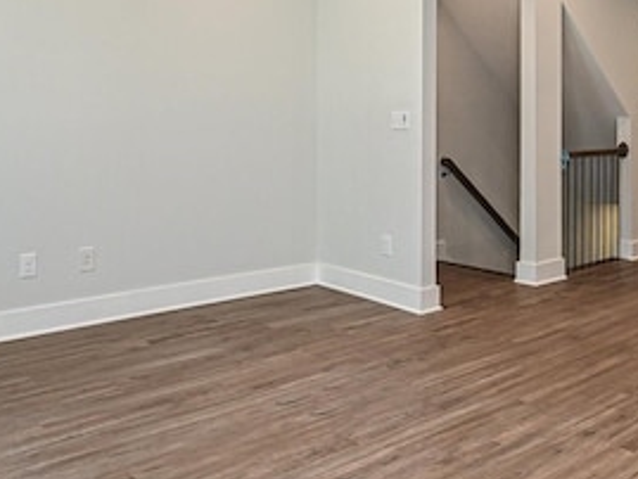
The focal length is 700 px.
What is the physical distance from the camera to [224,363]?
3711 millimetres

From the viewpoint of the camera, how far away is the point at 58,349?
406cm

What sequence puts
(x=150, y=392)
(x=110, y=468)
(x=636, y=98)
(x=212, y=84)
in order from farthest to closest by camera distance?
(x=636, y=98) > (x=212, y=84) > (x=150, y=392) > (x=110, y=468)

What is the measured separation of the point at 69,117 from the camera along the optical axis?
422 centimetres

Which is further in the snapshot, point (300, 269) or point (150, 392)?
point (300, 269)

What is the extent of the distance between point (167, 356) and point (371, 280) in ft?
4.92

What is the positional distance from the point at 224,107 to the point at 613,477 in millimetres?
3297

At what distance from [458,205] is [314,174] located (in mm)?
1740

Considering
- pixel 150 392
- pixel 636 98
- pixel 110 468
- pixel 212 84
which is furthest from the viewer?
pixel 636 98

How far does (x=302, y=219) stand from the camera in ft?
17.0

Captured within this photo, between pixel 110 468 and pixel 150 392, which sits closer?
pixel 110 468

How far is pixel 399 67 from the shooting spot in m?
4.39

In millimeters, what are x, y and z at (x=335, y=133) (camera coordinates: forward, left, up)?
(5001, -135, 776)

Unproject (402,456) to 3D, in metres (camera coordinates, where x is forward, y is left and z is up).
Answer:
(2.66, -0.32, -0.75)

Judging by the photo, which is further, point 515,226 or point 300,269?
point 515,226

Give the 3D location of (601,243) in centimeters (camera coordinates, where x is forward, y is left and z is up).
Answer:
(600, -251, -3)

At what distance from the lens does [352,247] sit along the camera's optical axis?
4.99 meters

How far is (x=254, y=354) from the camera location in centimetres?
382

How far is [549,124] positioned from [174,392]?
3142 millimetres

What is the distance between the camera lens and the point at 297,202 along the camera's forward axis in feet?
16.8

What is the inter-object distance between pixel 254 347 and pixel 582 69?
3601mm

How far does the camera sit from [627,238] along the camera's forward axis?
231 inches

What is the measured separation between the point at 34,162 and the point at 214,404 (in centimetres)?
185
